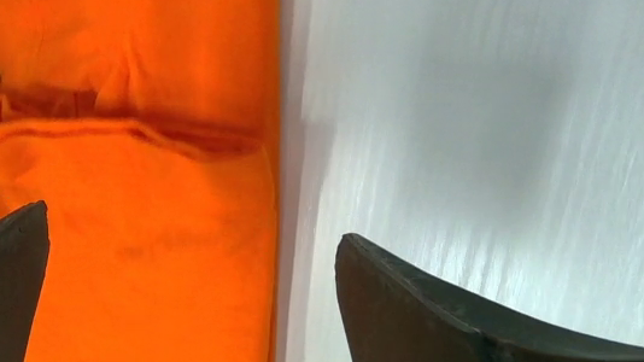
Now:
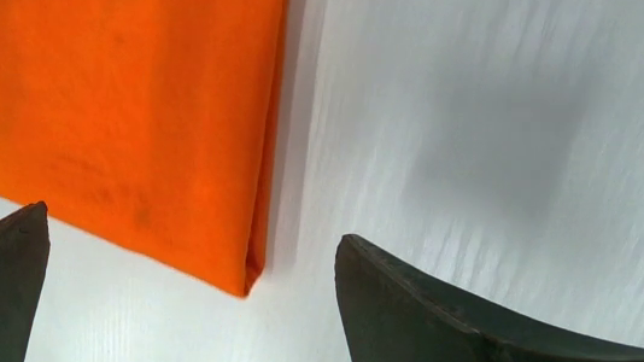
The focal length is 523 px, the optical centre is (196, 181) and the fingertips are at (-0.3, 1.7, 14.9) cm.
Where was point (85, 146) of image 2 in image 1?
out of view
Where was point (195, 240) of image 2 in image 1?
out of view
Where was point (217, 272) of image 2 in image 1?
out of view
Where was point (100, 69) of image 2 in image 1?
[118, 301]
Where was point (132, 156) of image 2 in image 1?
out of view
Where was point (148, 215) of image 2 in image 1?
out of view
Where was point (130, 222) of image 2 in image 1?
out of view
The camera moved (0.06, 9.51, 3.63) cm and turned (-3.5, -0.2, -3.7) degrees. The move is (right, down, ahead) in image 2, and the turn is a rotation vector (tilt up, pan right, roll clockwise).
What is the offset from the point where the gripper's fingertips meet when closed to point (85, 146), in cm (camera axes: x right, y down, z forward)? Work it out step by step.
Match in image 1: out of view, so can't triangulate
Depth ~ 25.3 cm
Right of the camera = (x - centre x) * depth / focal length = (85 - 196) * 25.3 / 523 = -5.4 cm
Down from the camera = (y - centre y) * depth / focal length = (146 - 181) * 25.3 / 523 = -1.7 cm
From the fingertips = (right, down, depth) - fingertips = (-5.4, -1.7, 25.3) - (-0.3, 1.7, 14.9) = (-5.1, -3.4, 10.4) cm
Would closing now pinch that exact spot? no
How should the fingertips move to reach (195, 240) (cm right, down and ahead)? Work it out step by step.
Match in image 1: out of view, so can't triangulate
Depth ~ 22.5 cm
Right of the camera = (x - centre x) * depth / focal length = (195 - 196) * 22.5 / 523 = 0.0 cm
Down from the camera = (y - centre y) * depth / focal length = (240 - 181) * 22.5 / 523 = 2.5 cm
From the fingertips = (right, down, depth) - fingertips = (0.0, 2.5, 22.5) - (-0.3, 1.7, 14.9) = (0.3, 0.8, 7.6) cm
Would closing now pinch that exact spot? no
